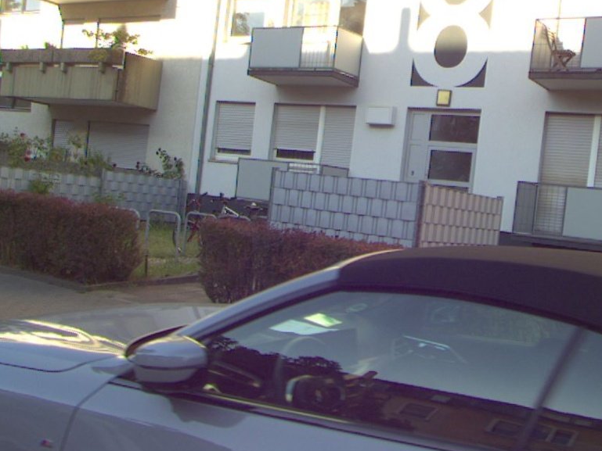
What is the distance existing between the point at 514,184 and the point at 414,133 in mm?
2499

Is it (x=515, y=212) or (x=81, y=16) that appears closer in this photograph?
(x=515, y=212)

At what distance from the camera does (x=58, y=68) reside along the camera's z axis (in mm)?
22785

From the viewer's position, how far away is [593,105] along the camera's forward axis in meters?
13.5

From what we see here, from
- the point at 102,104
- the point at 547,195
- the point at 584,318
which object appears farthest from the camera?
the point at 102,104

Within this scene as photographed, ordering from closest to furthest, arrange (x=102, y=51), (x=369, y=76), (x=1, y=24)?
(x=369, y=76) < (x=102, y=51) < (x=1, y=24)

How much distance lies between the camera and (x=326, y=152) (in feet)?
56.4

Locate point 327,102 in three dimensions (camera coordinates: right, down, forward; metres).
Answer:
(0.62, -2.61, 17.07)

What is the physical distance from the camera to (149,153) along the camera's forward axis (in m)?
20.4

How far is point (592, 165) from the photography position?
1359cm

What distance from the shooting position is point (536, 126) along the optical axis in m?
14.1

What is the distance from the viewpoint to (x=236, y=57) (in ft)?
61.7

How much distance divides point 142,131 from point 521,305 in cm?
1964

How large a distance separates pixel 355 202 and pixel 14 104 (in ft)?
58.9

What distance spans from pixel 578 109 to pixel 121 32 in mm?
10878

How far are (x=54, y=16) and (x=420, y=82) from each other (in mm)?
12272

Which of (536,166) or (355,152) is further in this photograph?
(355,152)

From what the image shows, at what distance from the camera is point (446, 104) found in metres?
15.3

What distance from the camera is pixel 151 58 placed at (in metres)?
20.6

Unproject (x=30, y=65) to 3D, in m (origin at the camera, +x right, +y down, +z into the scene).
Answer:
(-7.06, -4.07, 21.05)

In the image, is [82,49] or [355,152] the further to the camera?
[82,49]

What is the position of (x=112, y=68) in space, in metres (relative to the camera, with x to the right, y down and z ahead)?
(-4.52, -3.66, 19.20)

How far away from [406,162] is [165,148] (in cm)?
700
